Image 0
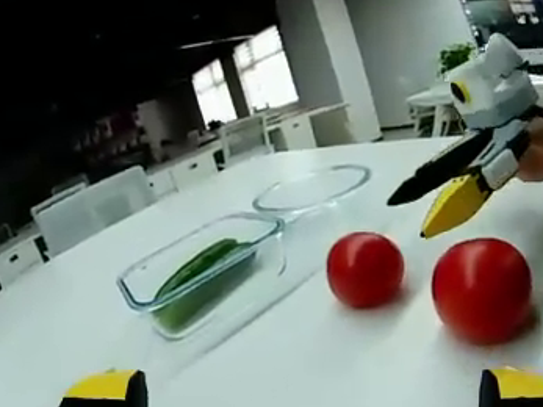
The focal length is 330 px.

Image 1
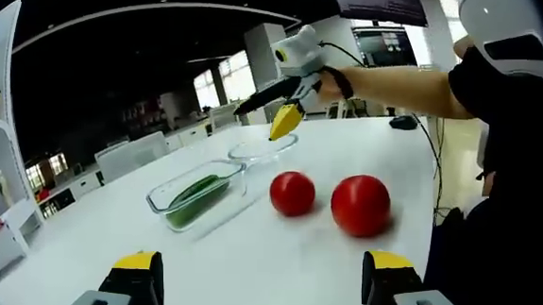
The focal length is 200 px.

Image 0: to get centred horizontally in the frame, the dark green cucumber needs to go right.
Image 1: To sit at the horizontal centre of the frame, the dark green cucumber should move right.
